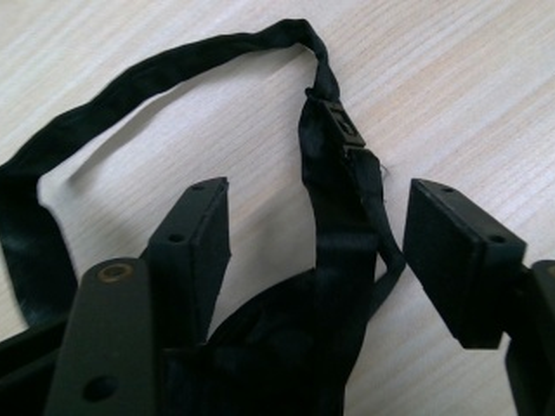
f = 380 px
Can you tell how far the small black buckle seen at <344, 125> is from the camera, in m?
0.110m

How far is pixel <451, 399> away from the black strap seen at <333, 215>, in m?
0.082m

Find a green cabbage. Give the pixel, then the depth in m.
There isn't a green cabbage in this view.

